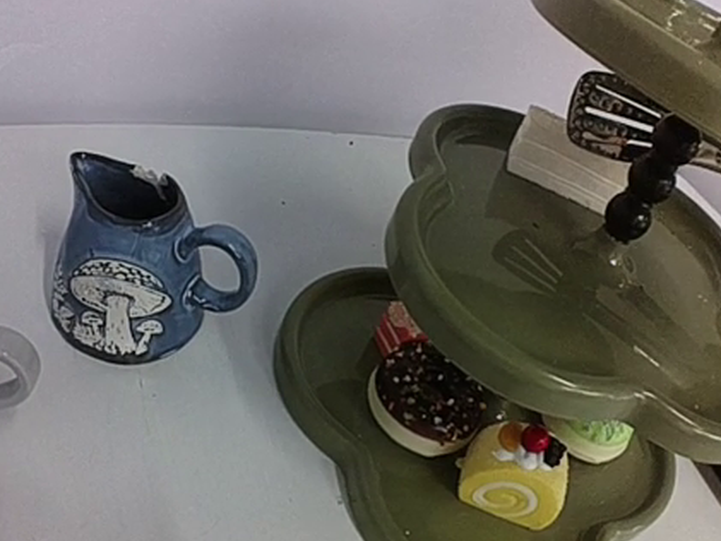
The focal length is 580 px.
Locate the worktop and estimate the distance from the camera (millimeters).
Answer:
[211,509], 260 millimeters

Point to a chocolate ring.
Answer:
[430, 398]

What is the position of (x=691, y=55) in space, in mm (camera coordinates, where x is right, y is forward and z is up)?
(91, 137, 60)

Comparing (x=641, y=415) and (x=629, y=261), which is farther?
(x=629, y=261)

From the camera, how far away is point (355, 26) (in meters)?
0.527

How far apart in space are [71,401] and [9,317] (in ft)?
0.235

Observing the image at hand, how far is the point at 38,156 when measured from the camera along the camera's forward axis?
16.41 inches

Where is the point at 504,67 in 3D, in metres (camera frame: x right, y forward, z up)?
(0.162, 0.620, 0.228)

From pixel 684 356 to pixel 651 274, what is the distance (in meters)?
0.058

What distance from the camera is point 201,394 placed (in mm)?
308

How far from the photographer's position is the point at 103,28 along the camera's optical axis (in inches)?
17.19

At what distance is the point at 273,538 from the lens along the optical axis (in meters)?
0.258

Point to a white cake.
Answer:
(560,154)

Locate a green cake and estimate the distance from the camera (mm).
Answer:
(595, 439), 329 mm

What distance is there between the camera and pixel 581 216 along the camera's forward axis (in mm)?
303

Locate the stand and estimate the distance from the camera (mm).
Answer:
(535, 285), 245 mm

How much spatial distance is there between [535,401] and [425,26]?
455mm

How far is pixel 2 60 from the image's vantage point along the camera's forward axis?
1.359 ft

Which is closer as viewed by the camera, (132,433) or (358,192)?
(132,433)

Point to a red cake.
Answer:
[398, 327]

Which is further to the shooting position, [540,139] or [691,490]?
[691,490]

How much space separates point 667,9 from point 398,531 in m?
0.296

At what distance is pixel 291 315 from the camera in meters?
0.354
